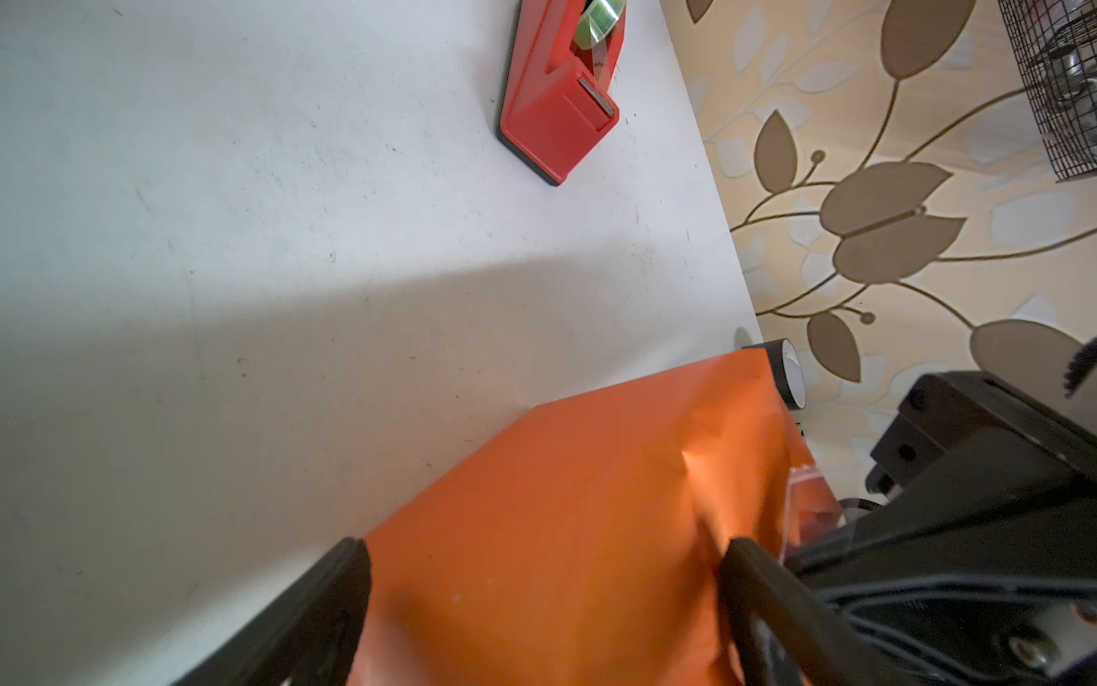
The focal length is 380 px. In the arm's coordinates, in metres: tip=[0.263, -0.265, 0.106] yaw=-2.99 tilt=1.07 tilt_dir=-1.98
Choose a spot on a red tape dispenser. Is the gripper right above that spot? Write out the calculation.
Red tape dispenser: pixel (557, 112)
Spot straight below the gripper: (544, 564)
Gap right in the image ≈ 0.055 m
Gap up in the image ≈ 0.226 m
Image right, in the arm's axes = (cos(yaw), sin(yaw)) = (cos(-2.99), sin(-2.99)) = (-0.989, -0.151)
Image up, in the arm's axes = (-sin(yaw), cos(yaw)) = (0.151, -0.989)
Move = gap right · image right + gap up · image up = 0.055 · (-0.989, -0.151) + 0.226 · (0.151, -0.989) = (-0.020, -0.232) m
Goal = tip + move = (0.263, -0.265) + (-0.020, -0.232) = (0.243, -0.497) m
Length of the move = √((-0.020)² + (-0.232)²) = 0.233 m
Lined up (within 0.02 m)? 0.233 ≥ 0.02, so no
